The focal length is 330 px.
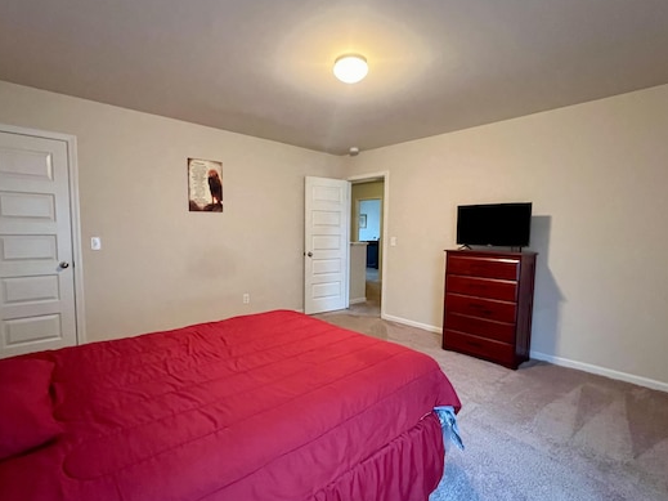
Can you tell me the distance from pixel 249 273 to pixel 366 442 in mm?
3166

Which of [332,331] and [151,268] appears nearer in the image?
[332,331]

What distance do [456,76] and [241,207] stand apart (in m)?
2.68

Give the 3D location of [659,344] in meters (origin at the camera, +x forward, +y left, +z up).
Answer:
(2.68, -2.58, -0.75)

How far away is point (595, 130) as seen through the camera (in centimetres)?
295

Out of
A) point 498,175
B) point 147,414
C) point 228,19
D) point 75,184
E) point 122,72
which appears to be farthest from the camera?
point 498,175

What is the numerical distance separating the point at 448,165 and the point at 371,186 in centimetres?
423

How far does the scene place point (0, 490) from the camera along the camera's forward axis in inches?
30.4

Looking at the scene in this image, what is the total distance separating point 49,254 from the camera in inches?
113

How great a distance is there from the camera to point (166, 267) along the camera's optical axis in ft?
11.5

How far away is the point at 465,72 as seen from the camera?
2.46 metres

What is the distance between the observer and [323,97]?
115 inches

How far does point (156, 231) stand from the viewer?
11.2 ft

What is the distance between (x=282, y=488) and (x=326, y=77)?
8.42 feet

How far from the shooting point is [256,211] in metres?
4.21

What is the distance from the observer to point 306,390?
1.30 meters

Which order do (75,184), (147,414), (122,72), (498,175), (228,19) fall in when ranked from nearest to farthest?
1. (147,414)
2. (228,19)
3. (122,72)
4. (75,184)
5. (498,175)

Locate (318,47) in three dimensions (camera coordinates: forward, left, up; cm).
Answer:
(213, 10, 128)

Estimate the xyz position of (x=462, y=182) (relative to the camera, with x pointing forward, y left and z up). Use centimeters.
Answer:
(384, -146, 77)

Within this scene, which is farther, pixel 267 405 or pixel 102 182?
pixel 102 182

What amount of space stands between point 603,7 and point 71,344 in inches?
177

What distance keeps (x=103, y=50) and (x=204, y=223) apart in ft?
6.17
